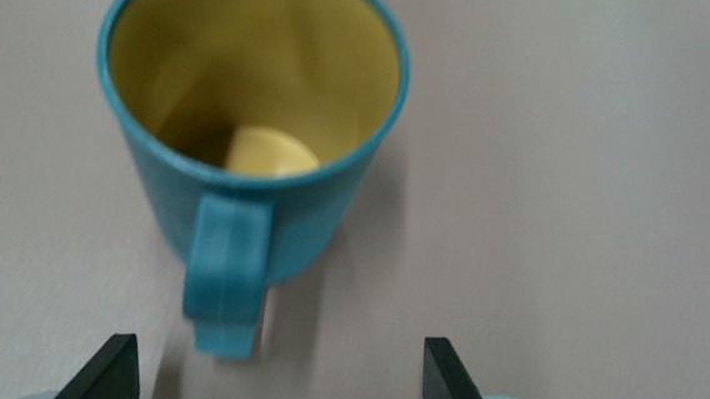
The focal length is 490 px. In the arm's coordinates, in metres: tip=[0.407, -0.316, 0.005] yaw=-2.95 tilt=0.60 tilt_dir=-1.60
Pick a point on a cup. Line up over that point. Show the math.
Cup: at (254, 94)
Going straight down, the gripper lands at: (280, 350)
Gap right in the image ≈ -0.014 m
Gap up in the image ≈ 0.099 m
Image right, in the arm's axes = (cos(yaw), sin(yaw)) = (cos(-2.95), sin(-2.95)) = (-0.982, -0.190)
Image up, in the arm's axes = (-sin(yaw), cos(yaw)) = (0.190, -0.982)
Move = gap right × image right + gap up × image up = -0.014 × (-0.982, -0.190) + 0.099 × (0.190, -0.982) = (0.033, -0.095) m
Goal = tip + move = (0.407, -0.316) + (0.033, -0.095) = (0.440, -0.411) m
Length of the move = √(0.033² + (-0.095)²) = 0.101 m
Lined up before the move (within 0.02 m)? 0.101 ≥ 0.02, so no
